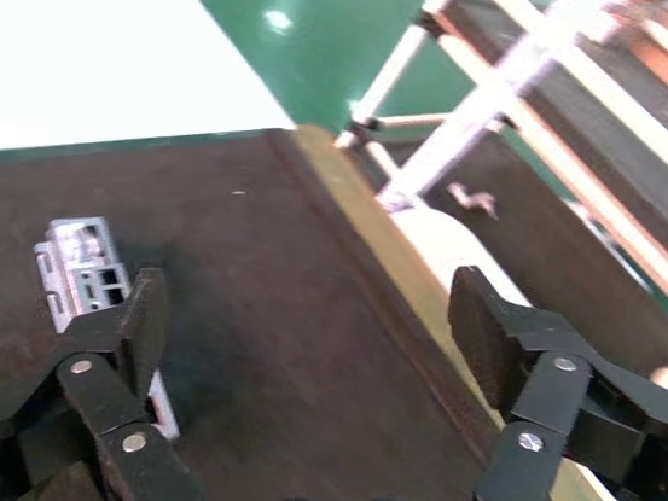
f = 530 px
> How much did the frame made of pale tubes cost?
The photo can't tell us what the frame cost.
> So is the point at (184, 216) further from the camera than 61 cm, would you say? Return JSON.
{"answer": false}
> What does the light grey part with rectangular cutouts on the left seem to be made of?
It looks like it is made of metal or hard plastic, though the blur makes it hard to be certain.
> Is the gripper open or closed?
The gripper is open, with a wide gap between its two black fingers.
